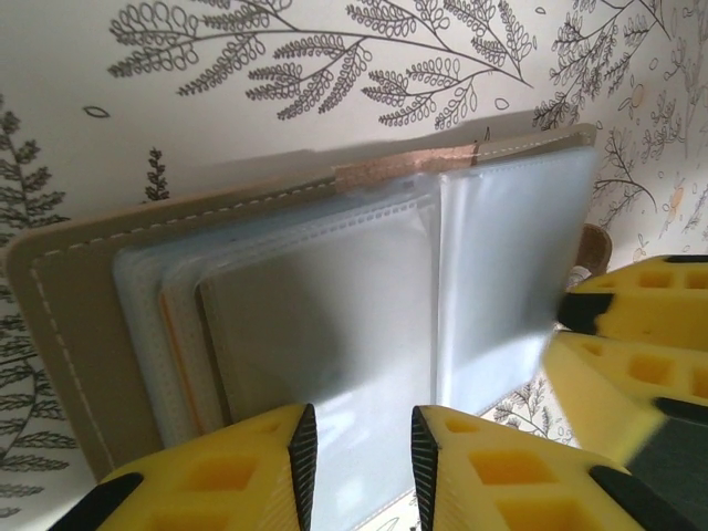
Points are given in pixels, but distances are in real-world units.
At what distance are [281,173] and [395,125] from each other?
32 millimetres

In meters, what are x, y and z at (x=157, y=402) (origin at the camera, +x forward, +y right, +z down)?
(0.079, -0.037, 0.025)

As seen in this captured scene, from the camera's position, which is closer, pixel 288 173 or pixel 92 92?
pixel 92 92

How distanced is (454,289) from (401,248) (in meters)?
0.03

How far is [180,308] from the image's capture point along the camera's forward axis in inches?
2.82

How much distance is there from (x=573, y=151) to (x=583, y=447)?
0.290 feet

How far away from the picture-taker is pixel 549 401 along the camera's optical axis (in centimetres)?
21.5

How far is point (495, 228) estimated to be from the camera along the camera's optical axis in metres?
0.12

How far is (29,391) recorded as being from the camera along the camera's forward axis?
7.4 centimetres

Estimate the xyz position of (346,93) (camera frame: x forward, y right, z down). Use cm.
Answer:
(9.2, -0.2, -3.7)

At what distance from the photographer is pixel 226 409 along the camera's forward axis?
84 mm

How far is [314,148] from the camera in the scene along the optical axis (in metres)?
0.09

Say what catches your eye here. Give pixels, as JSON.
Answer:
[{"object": "clear sleeves", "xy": [498, 277]}]

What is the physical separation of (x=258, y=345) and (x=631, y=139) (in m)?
0.18

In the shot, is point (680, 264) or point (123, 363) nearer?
point (123, 363)

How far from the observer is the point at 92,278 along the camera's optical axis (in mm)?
69

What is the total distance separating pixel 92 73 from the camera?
0.07 m

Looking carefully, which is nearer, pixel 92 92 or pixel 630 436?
pixel 92 92
